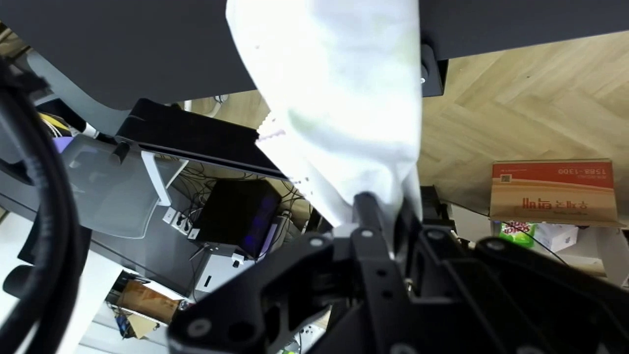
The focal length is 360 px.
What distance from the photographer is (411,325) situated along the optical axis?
0.254 ft

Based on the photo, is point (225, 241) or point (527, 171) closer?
point (527, 171)

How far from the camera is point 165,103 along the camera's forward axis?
0.648 m

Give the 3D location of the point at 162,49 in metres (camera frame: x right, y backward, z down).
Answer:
(-0.225, -0.531, -0.190)

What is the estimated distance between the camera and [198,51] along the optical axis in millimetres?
513

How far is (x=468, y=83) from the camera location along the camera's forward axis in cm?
135.1

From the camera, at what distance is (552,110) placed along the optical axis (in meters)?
1.344

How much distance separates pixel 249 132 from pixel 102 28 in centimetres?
34.5

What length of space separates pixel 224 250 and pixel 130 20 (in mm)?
2054

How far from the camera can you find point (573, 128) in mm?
1384

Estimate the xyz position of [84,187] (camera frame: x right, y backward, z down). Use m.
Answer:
(-0.995, -1.549, 0.035)

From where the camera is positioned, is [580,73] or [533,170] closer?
[580,73]

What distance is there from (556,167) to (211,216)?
6.652 feet

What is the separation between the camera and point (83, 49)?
0.587 metres

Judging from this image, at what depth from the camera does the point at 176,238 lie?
9.115 feet

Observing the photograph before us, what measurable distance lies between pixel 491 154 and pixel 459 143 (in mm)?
150

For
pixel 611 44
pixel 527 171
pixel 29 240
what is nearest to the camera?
pixel 611 44

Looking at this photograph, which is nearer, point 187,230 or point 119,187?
point 119,187

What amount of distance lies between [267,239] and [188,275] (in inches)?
32.22

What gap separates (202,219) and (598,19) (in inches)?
97.54

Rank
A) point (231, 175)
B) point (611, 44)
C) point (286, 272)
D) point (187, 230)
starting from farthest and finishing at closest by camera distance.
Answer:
1. point (187, 230)
2. point (231, 175)
3. point (611, 44)
4. point (286, 272)

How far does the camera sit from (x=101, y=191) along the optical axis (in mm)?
1523

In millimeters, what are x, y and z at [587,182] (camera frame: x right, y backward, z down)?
(1091, -1455, 13)
